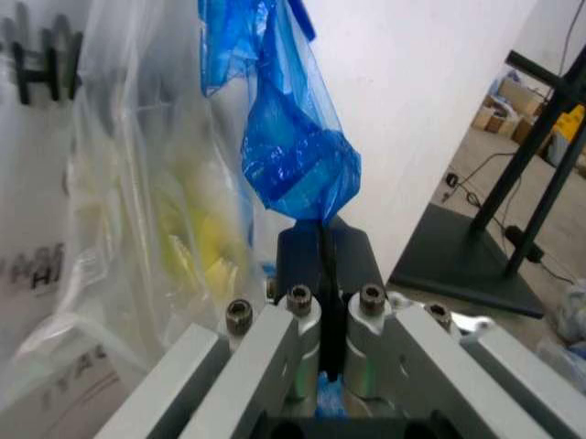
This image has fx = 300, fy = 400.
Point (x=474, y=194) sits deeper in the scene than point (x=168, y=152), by sixty inches.
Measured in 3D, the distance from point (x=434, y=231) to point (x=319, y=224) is forty-six inches.
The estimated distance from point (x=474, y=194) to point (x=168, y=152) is seventy-six inches.
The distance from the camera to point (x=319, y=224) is five inches.
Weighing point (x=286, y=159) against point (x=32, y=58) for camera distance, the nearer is point (x=286, y=159).
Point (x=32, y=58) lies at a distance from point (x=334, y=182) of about eight inches.
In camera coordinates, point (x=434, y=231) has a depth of forty-six inches.
